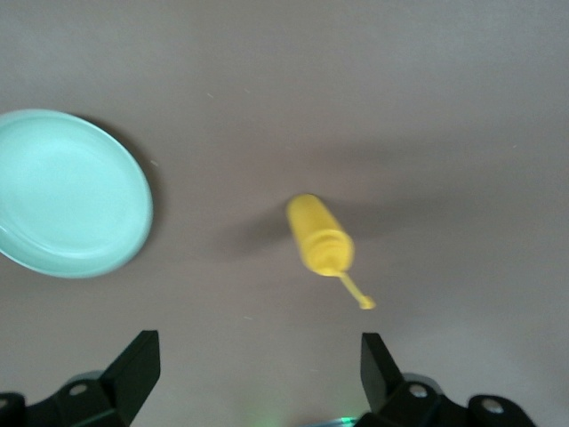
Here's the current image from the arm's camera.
Relative to the gripper, how far over to the left or right is the empty mint-green plate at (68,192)? Round it. Reply in plain English. Relative to the jaws, the side-to-side position of the empty mint-green plate is 25 cm to the left.
If I wanted my jaws lined up with the yellow squeeze bottle, how far would I slide sideways? Round it. Reply in plain English. To line the gripper up with the yellow squeeze bottle, it needs to move 4 cm to the right.
Based on the hand-eye camera, up or down to aim at the empty mint-green plate? Reply in plain English. To point right at the empty mint-green plate, the image-frame shift for the gripper is up.
Tell me whether the yellow squeeze bottle is above or below the gripper axis in the wrist view, and how far. Round it. Reply in plain English. In the end effector frame, the vertical misalignment between the approach axis and the yellow squeeze bottle is 2 cm up.
Please estimate how far the yellow squeeze bottle lies ahead of the gripper tips along its pointing axis. Round it. Reply in plain English. The forward offset of the yellow squeeze bottle from the gripper's fingertips along the approach axis is 17 cm.
Compute the distance along the gripper's forward axis from the finger tips to the empty mint-green plate. Round it. Reply in plain English. The remaining forward travel before the fingers are even with the empty mint-green plate is 26 cm.
